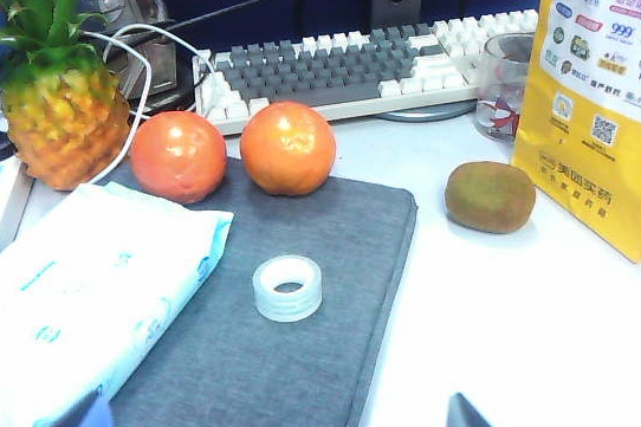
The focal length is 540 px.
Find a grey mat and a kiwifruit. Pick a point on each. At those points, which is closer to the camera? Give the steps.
Grey mat: pixel (259, 374), depth ≈ 32.6 cm
Kiwifruit: pixel (491, 196), depth ≈ 42.7 cm
Compare the depths: 32.6 < 42.7
Answer: grey mat
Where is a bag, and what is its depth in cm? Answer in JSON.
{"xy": [625, 77], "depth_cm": 37.3}
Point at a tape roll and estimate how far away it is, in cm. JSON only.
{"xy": [287, 288], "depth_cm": 37.5}
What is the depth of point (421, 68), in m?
0.617
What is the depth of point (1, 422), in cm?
26.4
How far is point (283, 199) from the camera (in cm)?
46.1
